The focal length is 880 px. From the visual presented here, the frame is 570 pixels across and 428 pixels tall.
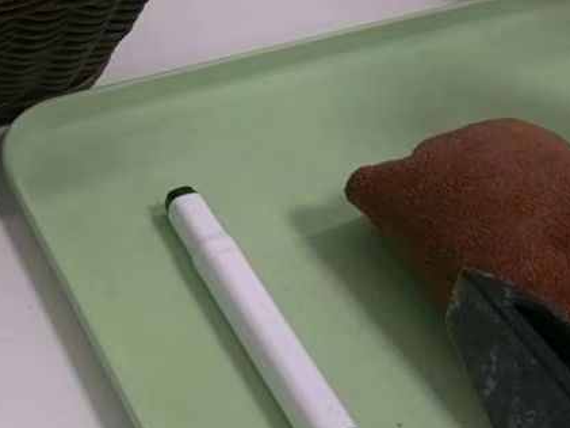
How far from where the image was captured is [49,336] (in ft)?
0.98

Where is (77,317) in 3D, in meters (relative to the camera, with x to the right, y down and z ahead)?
(-0.071, 0.036, 0.298)

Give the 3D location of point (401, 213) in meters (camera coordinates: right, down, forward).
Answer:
(0.039, 0.001, 0.332)

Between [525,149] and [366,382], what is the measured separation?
98mm

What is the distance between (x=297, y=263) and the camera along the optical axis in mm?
348

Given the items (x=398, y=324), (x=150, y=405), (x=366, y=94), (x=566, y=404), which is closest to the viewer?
(x=566, y=404)

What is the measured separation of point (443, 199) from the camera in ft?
1.06

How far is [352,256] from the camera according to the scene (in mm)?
358

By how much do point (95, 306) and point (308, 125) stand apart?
140 millimetres

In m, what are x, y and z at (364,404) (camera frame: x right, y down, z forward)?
(0.026, 0.066, 0.311)

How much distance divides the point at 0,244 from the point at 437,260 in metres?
0.16

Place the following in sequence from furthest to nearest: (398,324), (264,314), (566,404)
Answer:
(398,324), (264,314), (566,404)

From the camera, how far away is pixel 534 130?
1.166ft

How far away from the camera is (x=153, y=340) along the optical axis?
307mm

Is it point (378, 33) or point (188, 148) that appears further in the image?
point (378, 33)

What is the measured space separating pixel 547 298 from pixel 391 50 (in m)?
0.18

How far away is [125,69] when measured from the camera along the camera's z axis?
1.340 ft

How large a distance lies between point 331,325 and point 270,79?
0.14 m

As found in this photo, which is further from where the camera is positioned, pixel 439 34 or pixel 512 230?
pixel 439 34

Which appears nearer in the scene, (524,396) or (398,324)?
(524,396)

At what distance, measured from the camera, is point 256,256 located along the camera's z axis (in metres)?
0.34

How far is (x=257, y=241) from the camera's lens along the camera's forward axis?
35.1 cm

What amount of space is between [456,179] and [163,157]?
0.382ft
